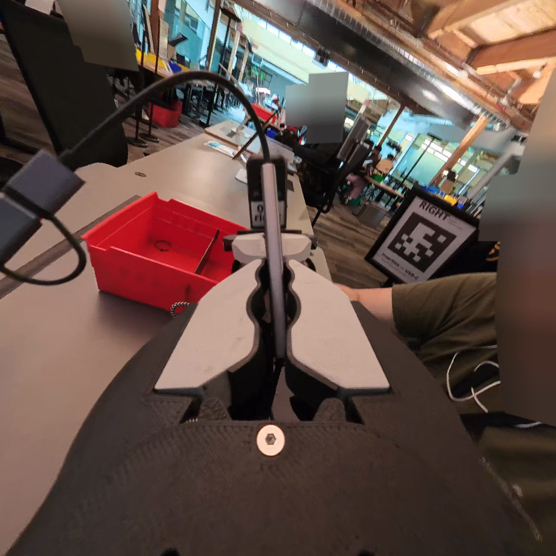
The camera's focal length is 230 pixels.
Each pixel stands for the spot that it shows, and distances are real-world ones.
How far is the spot at [38, 264] located from the spot at [64, 373]? 20.3 centimetres or so.
how far is the spot at [83, 206] from the spot at [217, 345] in real life Best guess: 62.1 centimetres.
How far into the scene is the spot at [488, 461], counting from the camera? Maybe 28.9 centimetres.
Distance between the spot at [488, 461] and the spot at [184, 433] please About 41.7 centimetres.
Figure out whether the spot at [184, 433] or the spot at [64, 373] is nearer the camera. The spot at [184, 433] sits closer.
